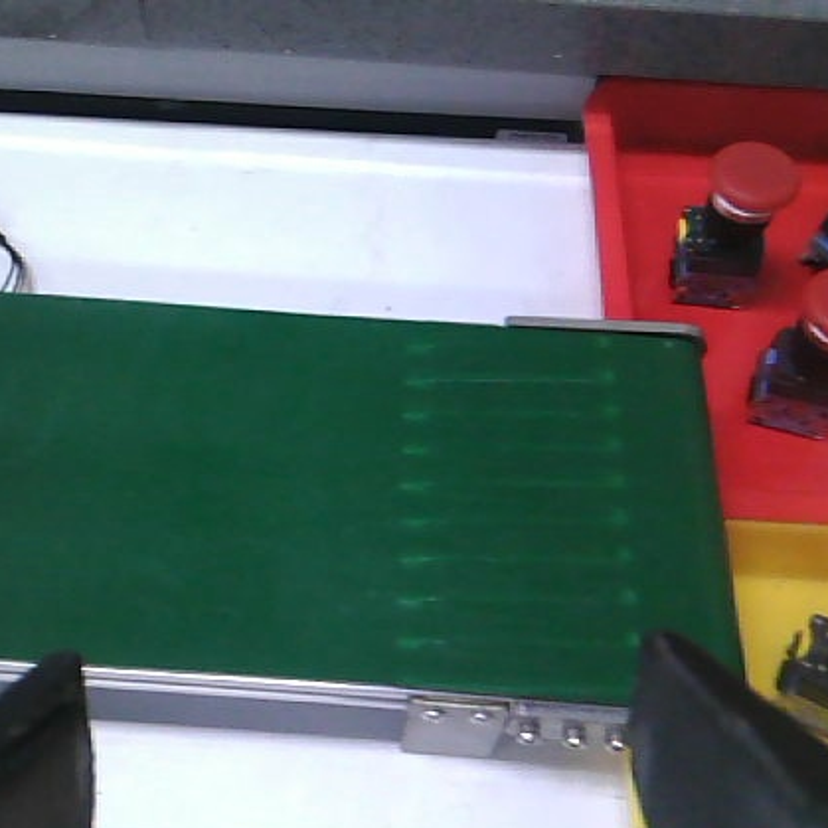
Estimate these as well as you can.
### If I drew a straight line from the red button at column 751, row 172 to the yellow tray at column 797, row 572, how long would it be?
16.8 cm

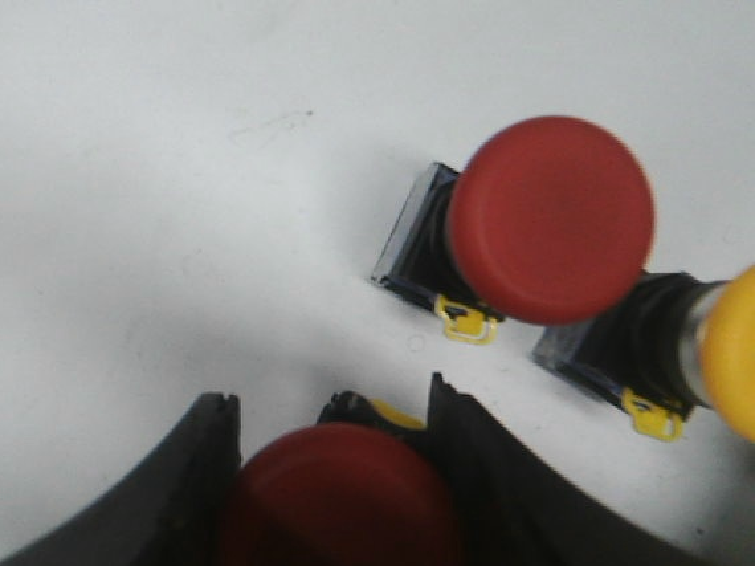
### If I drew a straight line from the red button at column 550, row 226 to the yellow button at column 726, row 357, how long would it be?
4.3 cm

